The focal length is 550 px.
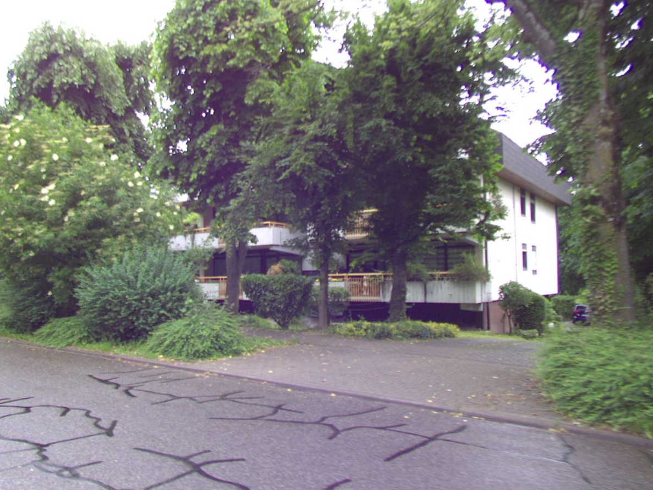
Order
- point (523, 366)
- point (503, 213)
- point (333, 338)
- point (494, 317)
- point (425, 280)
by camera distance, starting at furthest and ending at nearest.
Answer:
point (494, 317)
point (425, 280)
point (503, 213)
point (333, 338)
point (523, 366)

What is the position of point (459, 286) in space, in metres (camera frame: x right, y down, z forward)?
(5.12, 1.59, 22.54)

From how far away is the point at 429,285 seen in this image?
76.0 ft

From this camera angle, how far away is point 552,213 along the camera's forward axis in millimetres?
37218

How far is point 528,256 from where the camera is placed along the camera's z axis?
1222 inches

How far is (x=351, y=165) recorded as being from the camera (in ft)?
47.2

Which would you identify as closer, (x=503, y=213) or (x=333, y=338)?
(x=333, y=338)

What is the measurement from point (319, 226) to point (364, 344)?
3295 millimetres

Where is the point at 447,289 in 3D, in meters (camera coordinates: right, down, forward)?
(4.73, 1.73, 22.75)

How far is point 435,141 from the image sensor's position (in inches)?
573

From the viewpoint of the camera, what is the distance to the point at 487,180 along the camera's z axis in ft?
53.9

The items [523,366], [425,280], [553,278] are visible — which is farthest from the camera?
[553,278]

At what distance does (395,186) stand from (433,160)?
1.27m

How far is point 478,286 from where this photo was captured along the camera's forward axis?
2237cm

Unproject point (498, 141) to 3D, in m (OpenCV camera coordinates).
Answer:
(4.60, -2.71, 15.93)

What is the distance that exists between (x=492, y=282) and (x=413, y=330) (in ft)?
36.4

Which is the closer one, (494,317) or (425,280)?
(425,280)

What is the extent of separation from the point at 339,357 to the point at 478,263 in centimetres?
1326

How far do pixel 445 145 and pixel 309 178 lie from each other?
11.9 ft

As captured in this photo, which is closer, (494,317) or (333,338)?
(333,338)

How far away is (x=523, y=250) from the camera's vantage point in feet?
98.8

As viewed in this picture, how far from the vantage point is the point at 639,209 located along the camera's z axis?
24.0 feet

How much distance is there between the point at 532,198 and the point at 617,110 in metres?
26.3
